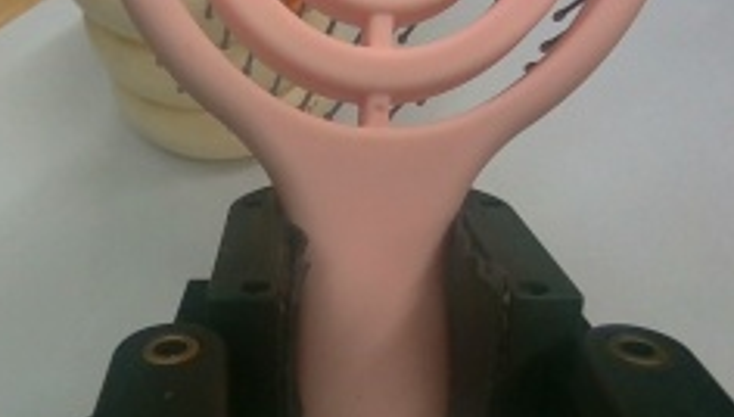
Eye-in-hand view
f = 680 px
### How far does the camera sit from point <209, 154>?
27.4 centimeters

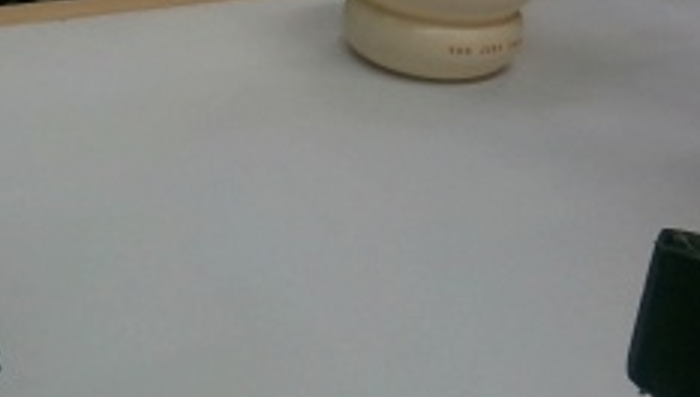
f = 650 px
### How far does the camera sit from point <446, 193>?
28.2 centimeters

